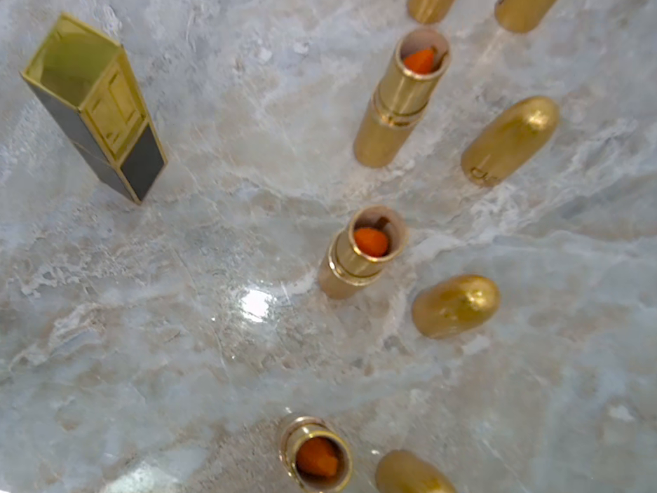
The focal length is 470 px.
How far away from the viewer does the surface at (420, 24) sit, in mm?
236 mm
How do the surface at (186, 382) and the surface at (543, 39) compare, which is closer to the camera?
the surface at (186, 382)
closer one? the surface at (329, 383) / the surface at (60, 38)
the surface at (60, 38)
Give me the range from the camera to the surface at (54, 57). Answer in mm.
127 mm
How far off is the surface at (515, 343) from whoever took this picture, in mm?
205 mm
